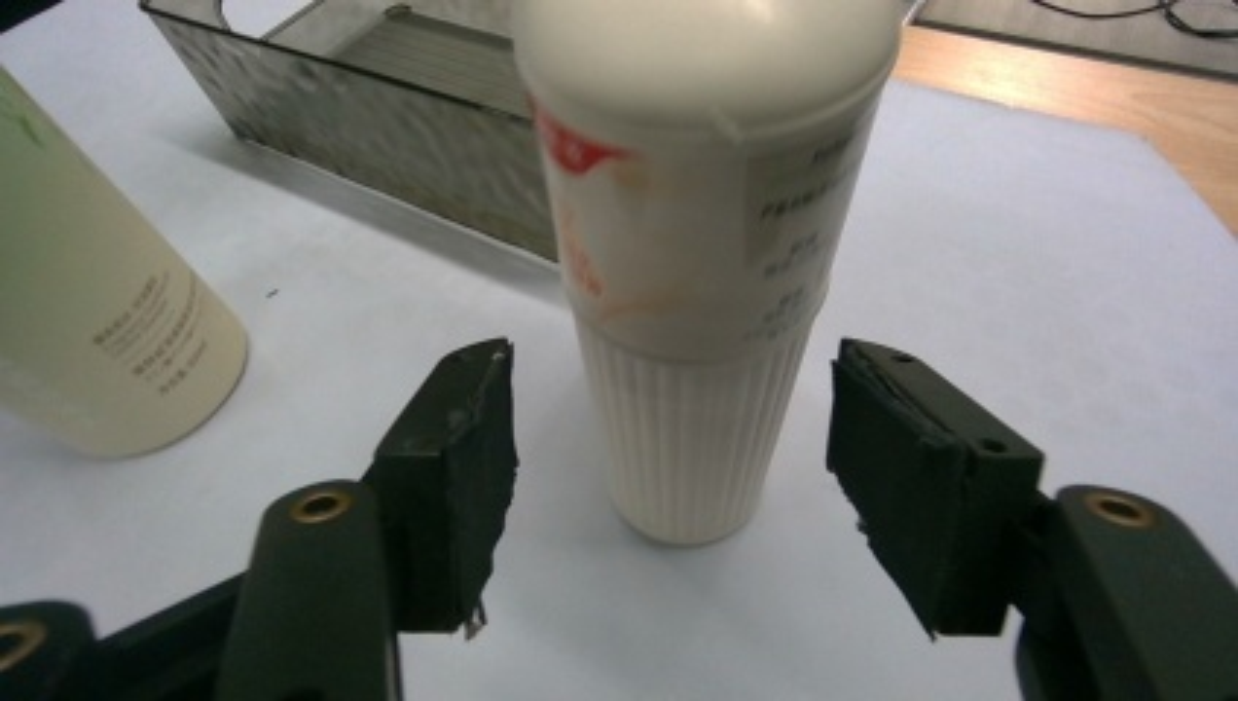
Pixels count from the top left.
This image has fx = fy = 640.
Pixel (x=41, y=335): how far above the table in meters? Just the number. 0.071
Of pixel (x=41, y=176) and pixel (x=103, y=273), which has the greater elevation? pixel (x=41, y=176)
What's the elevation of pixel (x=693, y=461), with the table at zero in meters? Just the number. 0.063
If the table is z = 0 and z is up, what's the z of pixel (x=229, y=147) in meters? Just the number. 0.000
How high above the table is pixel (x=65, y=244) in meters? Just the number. 0.089
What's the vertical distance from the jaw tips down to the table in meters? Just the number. 0.119
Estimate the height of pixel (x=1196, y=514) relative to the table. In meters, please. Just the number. 0.000
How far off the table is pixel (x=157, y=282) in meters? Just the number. 0.059
